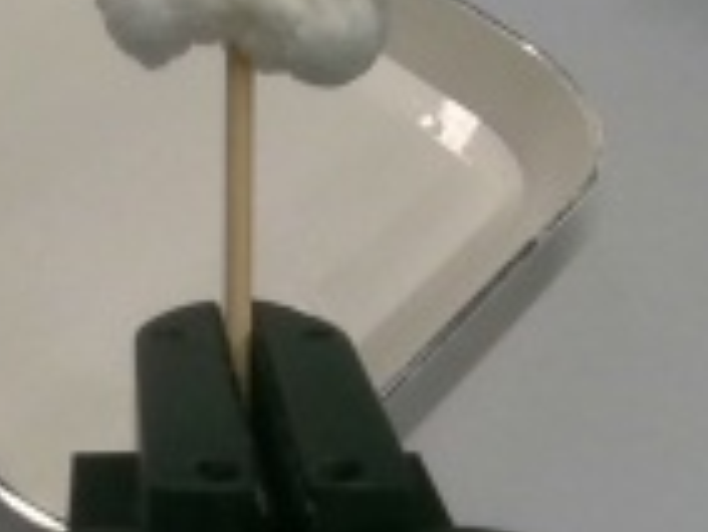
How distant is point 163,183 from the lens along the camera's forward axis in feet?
0.684

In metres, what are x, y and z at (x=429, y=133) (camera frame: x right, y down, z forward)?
(0.014, -0.028, 0.240)

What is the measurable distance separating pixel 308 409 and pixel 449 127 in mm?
161

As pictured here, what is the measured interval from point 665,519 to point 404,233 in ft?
0.226

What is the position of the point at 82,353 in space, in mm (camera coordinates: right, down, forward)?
(-46, 15, 179)

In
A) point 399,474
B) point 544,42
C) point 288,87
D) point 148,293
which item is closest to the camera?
point 399,474

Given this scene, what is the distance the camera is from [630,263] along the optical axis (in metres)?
0.237

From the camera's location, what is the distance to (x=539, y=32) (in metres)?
0.280

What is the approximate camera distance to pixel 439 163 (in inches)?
9.26

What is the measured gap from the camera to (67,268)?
0.189 m

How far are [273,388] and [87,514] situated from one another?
0.063 feet

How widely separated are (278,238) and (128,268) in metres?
0.031

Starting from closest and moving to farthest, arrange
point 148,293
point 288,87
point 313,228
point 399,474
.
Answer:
point 399,474, point 148,293, point 313,228, point 288,87

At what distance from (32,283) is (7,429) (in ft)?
0.098

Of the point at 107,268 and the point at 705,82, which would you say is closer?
the point at 107,268

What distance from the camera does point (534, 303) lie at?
0.726ft

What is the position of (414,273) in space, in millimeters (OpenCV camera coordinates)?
(10, 2, 214)

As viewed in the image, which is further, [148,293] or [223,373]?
[148,293]

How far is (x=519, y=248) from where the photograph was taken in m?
0.201

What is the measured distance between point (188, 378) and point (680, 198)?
183 mm

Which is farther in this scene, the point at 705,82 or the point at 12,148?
the point at 705,82

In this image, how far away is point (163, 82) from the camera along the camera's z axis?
0.742 feet

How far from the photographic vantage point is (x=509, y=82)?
0.242 metres
